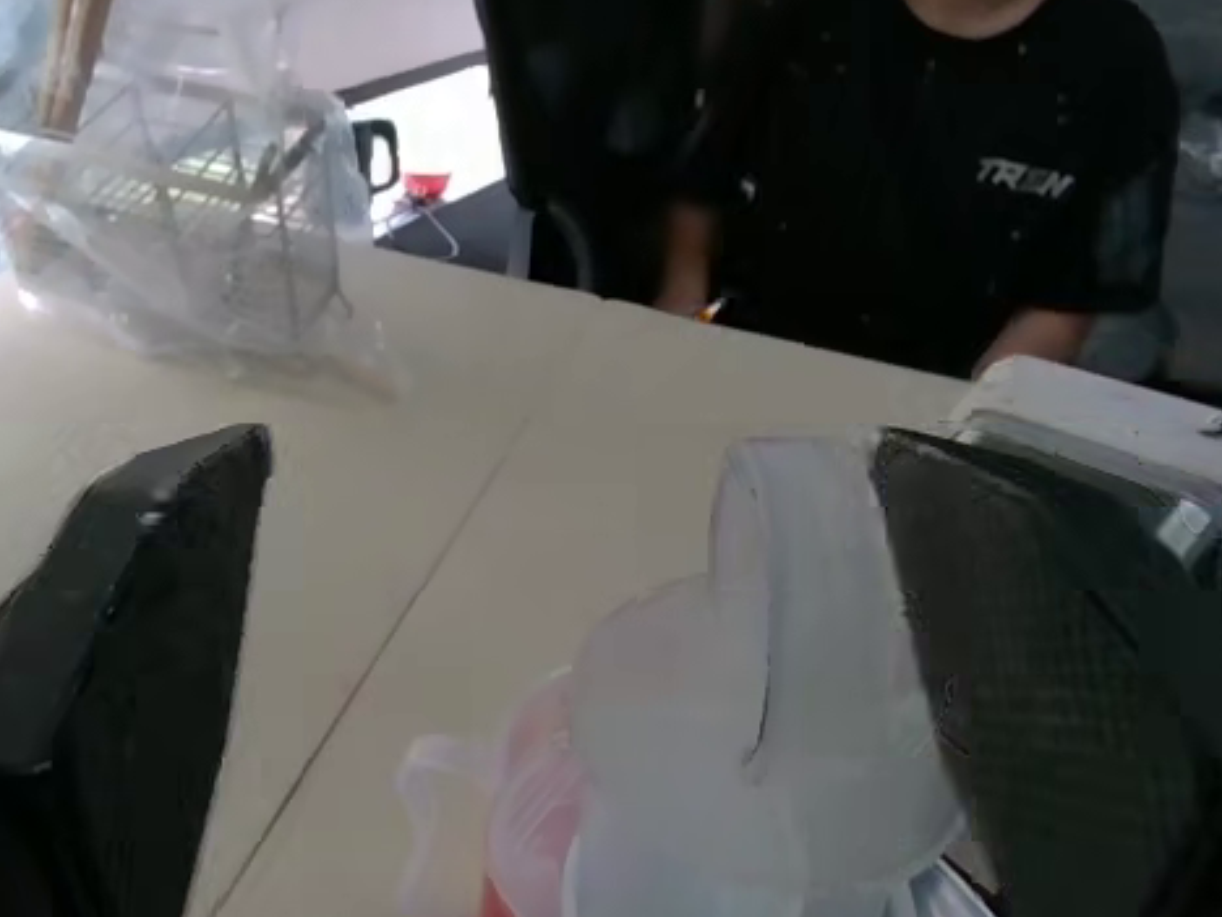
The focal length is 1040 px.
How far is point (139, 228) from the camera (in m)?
0.531
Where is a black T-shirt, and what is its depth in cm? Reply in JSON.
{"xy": [943, 150], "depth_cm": 89.3}
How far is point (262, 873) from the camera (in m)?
0.332
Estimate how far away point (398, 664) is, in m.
0.422
